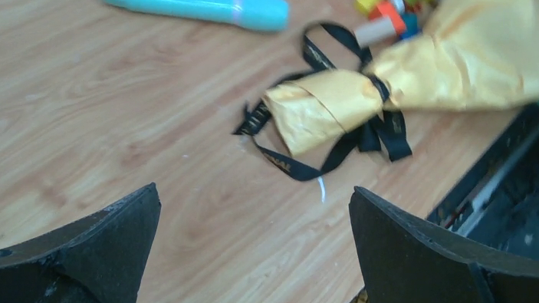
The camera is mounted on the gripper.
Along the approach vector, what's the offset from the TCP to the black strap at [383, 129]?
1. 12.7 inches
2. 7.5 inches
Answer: 2
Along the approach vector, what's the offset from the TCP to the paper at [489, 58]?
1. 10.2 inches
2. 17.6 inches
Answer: 1
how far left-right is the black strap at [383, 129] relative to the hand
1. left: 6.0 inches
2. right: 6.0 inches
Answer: 2
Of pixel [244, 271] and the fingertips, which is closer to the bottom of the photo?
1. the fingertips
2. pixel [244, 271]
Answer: 2
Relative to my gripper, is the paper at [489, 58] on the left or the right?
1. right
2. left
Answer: 1
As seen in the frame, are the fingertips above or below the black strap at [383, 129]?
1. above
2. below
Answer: 2
